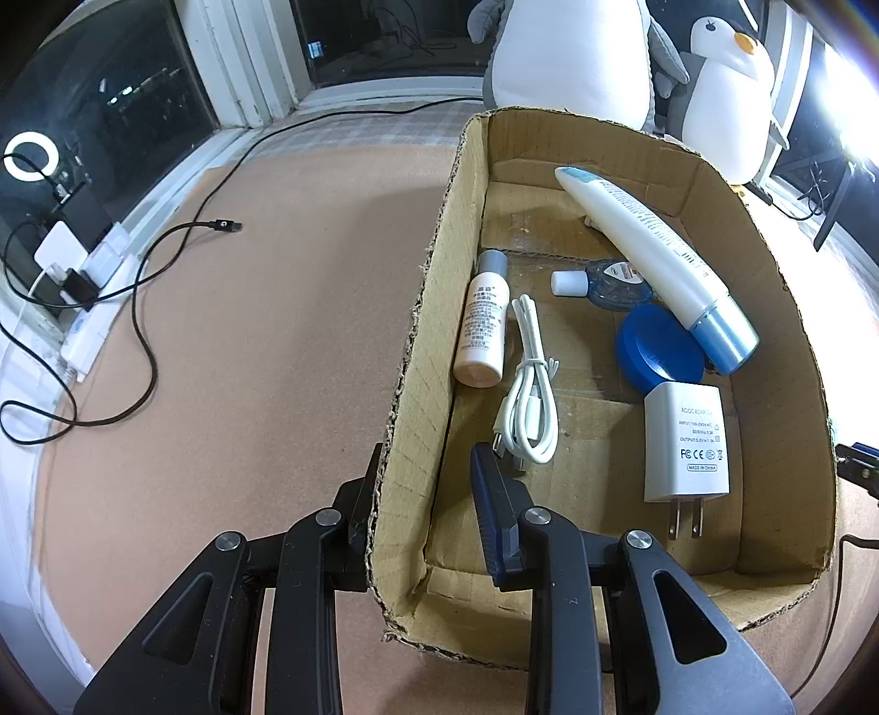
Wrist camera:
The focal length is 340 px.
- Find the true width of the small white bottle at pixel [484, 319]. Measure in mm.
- 18 mm
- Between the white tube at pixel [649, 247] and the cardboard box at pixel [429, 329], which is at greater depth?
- the white tube
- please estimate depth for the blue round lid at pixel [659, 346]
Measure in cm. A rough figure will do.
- 13 cm
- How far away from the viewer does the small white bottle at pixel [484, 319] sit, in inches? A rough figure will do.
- 5 in
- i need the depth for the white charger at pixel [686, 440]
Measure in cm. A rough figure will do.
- 10 cm
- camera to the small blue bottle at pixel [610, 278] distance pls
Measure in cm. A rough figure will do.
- 15 cm
